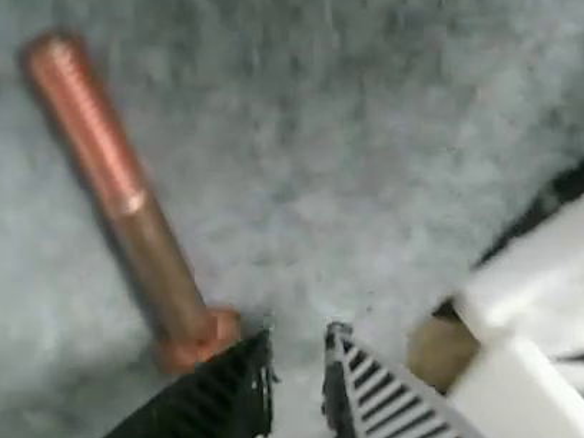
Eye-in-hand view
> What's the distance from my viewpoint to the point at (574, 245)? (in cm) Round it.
It's about 15 centimeters away.
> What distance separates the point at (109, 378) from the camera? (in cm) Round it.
The camera is 14 centimeters from the point at (109, 378).
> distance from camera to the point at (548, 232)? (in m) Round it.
Around 0.15 meters.
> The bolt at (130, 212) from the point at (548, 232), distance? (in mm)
It comes to 97 millimeters.
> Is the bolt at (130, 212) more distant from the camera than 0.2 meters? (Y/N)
N
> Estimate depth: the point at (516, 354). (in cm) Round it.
15 centimeters from the camera.
